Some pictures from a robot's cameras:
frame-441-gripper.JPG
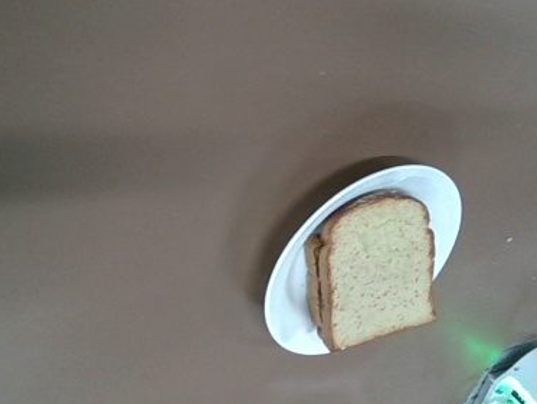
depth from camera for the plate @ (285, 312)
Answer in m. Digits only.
0.531

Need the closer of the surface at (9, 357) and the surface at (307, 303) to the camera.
surface at (9, 357)

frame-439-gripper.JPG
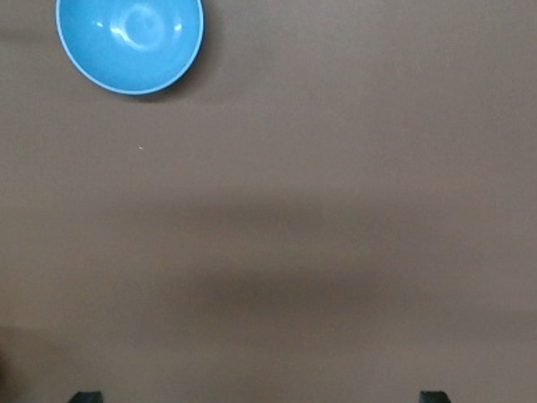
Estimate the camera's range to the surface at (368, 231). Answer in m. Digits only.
0.581

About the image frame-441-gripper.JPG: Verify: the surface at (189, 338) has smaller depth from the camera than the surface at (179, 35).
No

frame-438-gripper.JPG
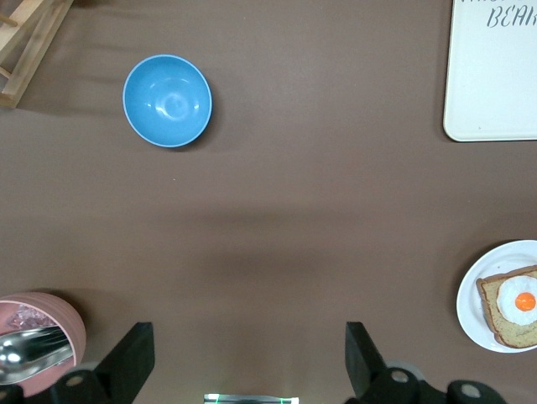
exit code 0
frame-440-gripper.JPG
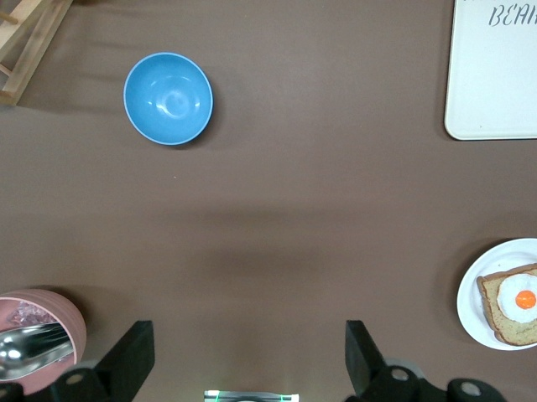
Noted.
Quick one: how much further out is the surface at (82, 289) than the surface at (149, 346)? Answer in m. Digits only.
0.466

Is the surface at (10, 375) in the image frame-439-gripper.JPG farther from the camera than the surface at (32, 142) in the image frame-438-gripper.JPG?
Yes

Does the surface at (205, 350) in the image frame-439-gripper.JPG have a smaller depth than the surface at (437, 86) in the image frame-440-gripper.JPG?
No

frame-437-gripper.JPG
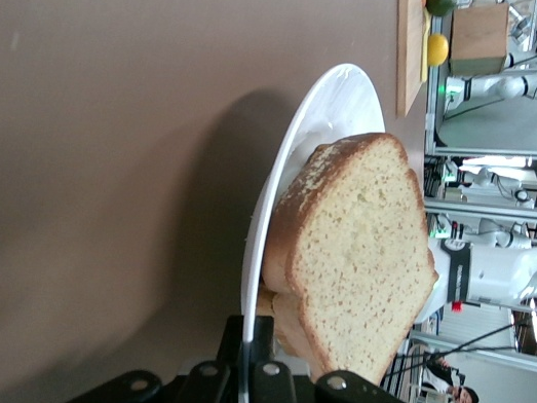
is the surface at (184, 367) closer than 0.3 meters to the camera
Yes

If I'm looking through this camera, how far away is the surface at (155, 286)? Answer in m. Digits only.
0.173

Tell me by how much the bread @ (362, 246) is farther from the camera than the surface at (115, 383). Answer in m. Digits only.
0.099

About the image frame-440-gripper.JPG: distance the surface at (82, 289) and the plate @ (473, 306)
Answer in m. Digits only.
0.740

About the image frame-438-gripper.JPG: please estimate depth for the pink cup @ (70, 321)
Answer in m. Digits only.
0.561

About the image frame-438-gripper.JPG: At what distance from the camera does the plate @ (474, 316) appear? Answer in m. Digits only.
0.604

